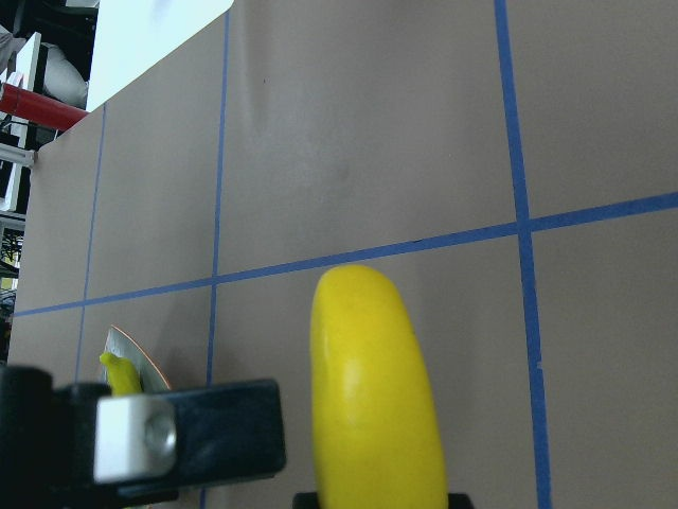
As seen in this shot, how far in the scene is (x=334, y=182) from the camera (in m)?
0.515

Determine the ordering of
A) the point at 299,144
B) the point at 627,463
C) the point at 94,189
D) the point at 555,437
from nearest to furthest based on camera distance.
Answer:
the point at 627,463
the point at 555,437
the point at 299,144
the point at 94,189

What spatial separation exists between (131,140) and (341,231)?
21.50 inches

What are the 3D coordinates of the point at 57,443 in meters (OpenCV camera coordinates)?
(-0.054, 0.037, 0.093)

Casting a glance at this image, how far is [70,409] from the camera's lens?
0.097 meters

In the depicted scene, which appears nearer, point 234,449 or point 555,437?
point 234,449

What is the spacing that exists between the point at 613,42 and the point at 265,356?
432mm

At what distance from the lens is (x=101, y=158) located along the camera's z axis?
943 millimetres

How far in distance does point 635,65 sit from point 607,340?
192mm

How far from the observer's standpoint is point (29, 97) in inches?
43.12

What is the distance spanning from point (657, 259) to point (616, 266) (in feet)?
0.079

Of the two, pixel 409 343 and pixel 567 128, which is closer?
pixel 409 343

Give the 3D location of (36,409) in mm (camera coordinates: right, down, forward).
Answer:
(-57, 30, 92)

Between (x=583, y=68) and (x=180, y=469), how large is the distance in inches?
15.09

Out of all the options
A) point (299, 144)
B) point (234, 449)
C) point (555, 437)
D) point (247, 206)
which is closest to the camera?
point (234, 449)

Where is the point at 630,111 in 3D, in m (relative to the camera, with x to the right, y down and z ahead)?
(0.201, -0.097, 0.335)

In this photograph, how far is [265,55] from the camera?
0.631 meters

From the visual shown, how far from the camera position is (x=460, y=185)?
415mm

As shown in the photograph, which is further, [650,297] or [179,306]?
[179,306]

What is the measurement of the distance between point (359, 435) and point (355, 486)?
0.012m

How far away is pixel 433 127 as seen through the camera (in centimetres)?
44.2

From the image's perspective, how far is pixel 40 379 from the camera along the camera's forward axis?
9.4 centimetres

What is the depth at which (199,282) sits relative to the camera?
652 mm
